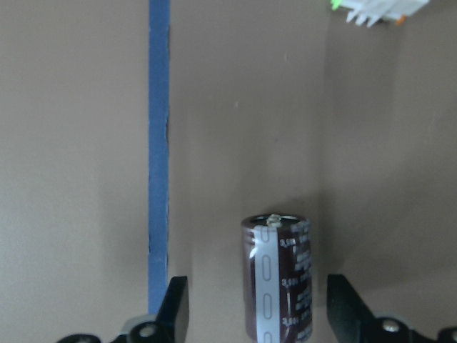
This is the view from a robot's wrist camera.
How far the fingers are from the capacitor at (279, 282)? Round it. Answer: Roughly 3 centimetres.
